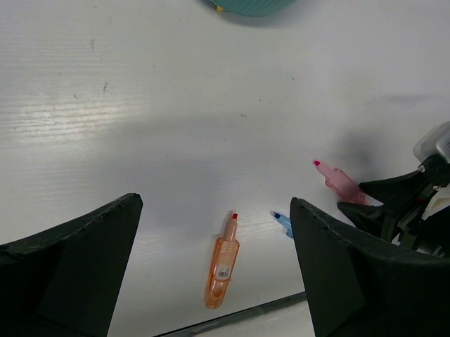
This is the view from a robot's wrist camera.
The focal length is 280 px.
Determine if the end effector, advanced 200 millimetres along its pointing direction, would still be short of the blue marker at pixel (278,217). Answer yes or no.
no
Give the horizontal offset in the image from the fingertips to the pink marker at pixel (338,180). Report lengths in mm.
153 millimetres right
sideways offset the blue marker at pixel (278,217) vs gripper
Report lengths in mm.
71 millimetres right
